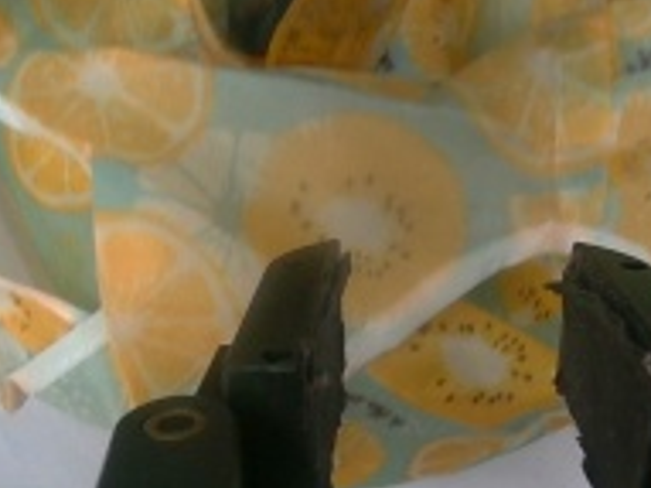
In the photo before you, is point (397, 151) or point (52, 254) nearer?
point (397, 151)

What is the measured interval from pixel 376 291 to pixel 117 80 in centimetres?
7.5

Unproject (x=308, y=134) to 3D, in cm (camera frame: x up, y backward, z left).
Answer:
(2.4, -16.3, 0.3)

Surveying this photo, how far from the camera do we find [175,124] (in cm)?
16.9

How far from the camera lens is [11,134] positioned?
18.6 centimetres

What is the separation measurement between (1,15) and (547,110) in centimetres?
14.0

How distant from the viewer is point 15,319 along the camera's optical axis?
190mm

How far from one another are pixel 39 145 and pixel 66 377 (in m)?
0.056

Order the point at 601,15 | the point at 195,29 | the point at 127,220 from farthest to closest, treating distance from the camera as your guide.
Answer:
1. the point at 195,29
2. the point at 601,15
3. the point at 127,220

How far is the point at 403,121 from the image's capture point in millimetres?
159

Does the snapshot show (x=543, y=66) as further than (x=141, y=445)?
Yes

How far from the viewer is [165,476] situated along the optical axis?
65 mm

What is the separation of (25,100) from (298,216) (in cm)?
7.0

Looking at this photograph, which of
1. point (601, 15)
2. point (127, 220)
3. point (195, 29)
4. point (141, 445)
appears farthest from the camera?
point (195, 29)

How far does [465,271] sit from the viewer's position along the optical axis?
0.164 meters

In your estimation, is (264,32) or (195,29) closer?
(264,32)

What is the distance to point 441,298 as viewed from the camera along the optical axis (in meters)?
0.163

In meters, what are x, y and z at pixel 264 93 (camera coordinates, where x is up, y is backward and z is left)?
(0.033, -0.165, 0.013)

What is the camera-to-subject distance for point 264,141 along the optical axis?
16.6 cm

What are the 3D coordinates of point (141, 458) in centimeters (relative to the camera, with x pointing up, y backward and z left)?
(-1.9, -6.7, 1.6)

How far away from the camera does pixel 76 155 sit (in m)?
0.173

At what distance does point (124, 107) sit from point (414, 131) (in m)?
0.065

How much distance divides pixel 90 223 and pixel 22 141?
0.086 feet
